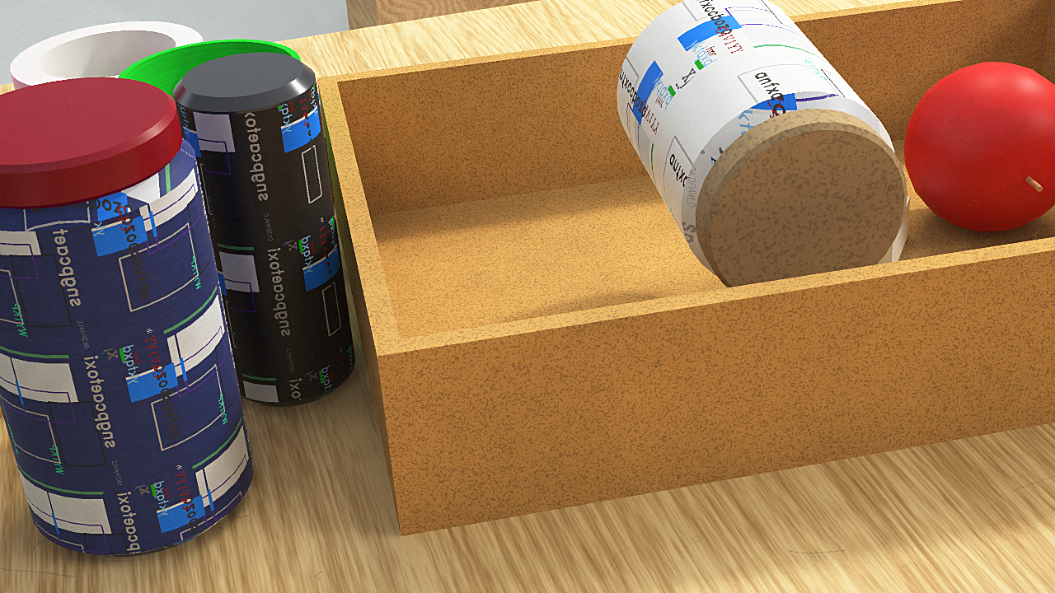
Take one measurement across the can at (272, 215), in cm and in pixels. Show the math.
Physical size: about 13.9 cm
Edge pixels: (236, 54), (315, 400)
Size in pixels = sqrt((315 - 236)^2 + (400 - 54)^2) = 355 px
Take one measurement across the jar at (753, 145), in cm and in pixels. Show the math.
Physical size: about 8.1 cm
Edge pixels: (661, 197), (853, 91)
Size in pixels = sqrt((853 - 661)^2 + (197 - 91)^2) = 219 px
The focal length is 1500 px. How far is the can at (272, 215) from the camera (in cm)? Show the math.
Distance = focal length * physical size / size in pixels = 1500 * 13.9 / 355 = 58.7 cm
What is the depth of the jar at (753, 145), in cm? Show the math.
Distance = focal length * physical size / size in pixels = 1500 * 8.1 / 219 = 55.5 cm
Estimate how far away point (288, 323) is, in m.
0.583
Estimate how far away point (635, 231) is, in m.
0.713
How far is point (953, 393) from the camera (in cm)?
54.8
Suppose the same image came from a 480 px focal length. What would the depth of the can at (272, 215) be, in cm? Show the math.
Distance = focal length * physical size / size in pixels = 480 * 13.9 / 355 = 18.8 cm
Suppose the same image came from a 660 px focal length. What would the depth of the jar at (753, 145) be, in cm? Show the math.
Distance = focal length * physical size / size in pixels = 660 * 8.1 / 219 = 24.4 cm
